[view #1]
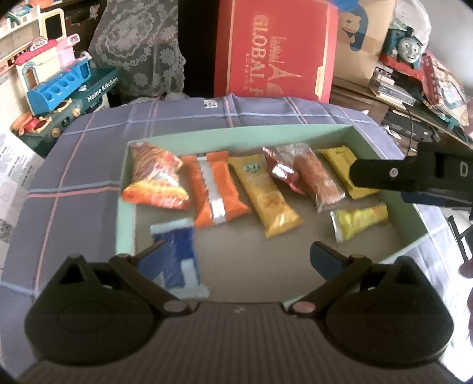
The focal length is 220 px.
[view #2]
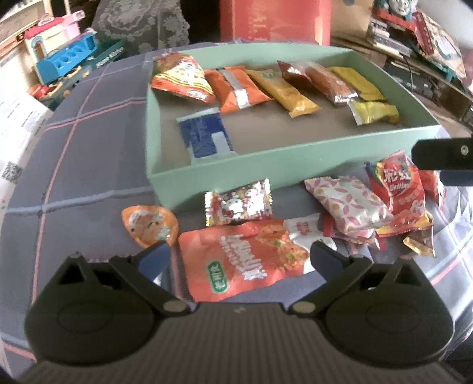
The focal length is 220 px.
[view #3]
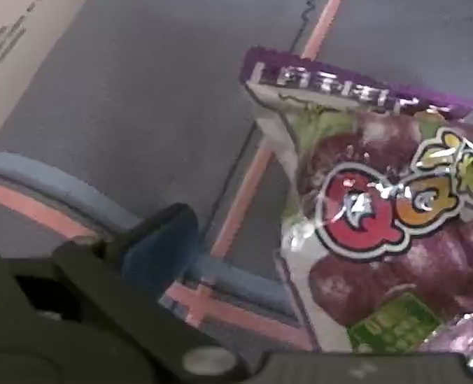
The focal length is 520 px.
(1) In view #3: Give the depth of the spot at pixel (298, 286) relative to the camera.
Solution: Approximately 12.1cm.
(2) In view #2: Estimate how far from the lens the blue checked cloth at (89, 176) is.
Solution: I'd estimate 20.6cm.
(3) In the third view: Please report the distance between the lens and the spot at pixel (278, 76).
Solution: That's 13.1cm.
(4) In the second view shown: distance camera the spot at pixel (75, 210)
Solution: Depth: 18.2cm.
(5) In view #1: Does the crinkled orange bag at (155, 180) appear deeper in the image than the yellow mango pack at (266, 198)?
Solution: no
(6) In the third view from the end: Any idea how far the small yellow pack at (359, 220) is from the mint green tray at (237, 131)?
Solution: It's about 20.6cm.
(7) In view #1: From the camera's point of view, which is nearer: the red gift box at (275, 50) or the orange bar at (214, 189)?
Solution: The orange bar, it seems.
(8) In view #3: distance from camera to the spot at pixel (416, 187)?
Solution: The depth is 12.1cm.
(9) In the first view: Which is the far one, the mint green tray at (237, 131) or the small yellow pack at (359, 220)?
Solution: The farther one is the mint green tray.
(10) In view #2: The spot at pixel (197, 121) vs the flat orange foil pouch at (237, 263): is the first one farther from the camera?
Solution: yes
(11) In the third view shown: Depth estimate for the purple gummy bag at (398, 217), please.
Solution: Looks like 11.9cm.
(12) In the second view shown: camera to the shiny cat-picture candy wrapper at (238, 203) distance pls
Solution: Depth: 17.2cm.
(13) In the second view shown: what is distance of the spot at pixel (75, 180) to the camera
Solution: 20.3cm from the camera.
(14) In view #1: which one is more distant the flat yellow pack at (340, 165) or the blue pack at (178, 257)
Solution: The flat yellow pack lies farther out.
